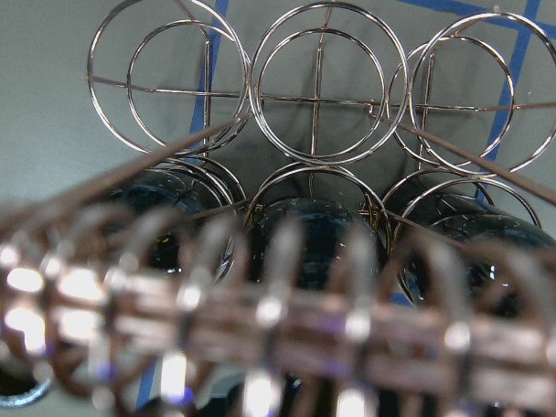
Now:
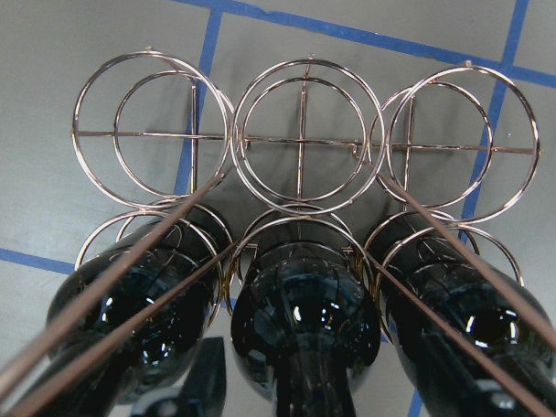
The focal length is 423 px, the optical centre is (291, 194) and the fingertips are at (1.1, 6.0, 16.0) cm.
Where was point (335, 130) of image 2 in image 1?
[350, 89]
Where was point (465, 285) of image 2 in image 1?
[486, 232]
